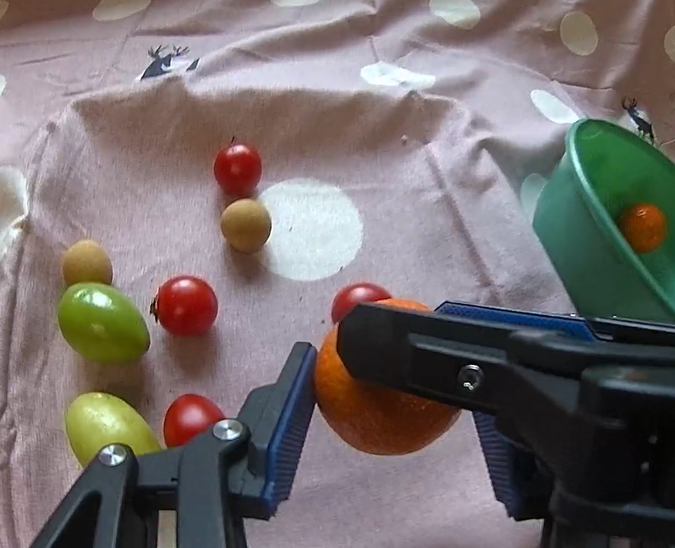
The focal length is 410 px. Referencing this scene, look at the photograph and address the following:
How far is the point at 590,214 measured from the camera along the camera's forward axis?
16.5 cm

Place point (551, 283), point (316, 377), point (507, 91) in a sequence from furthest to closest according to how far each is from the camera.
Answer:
point (507, 91) → point (551, 283) → point (316, 377)

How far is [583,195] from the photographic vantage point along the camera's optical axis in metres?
0.169

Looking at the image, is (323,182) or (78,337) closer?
(78,337)

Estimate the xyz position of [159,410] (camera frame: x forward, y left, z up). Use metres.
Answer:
(0.157, 0.079, -0.059)

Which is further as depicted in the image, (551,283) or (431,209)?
(431,209)

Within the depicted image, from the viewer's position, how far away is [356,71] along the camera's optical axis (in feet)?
1.026

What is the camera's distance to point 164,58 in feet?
0.929

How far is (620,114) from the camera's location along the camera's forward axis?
0.425 meters

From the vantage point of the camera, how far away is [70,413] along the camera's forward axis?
122mm

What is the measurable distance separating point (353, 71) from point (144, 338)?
26.8cm

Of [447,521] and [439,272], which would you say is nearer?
[447,521]

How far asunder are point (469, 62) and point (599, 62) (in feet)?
0.782

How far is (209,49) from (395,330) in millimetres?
323

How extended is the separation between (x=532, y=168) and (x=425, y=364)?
0.261 meters

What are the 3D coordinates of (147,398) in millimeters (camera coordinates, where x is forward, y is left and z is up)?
(159, 85, -55)

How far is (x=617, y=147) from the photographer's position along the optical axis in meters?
0.249

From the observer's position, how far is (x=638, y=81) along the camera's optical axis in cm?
41.7

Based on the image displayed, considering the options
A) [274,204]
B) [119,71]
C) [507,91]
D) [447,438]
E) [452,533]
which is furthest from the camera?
[507,91]

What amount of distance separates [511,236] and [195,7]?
0.361m

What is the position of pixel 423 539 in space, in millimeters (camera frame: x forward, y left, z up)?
(138, -31, -111)

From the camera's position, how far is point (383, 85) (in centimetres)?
27.7

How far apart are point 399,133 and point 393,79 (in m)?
0.081
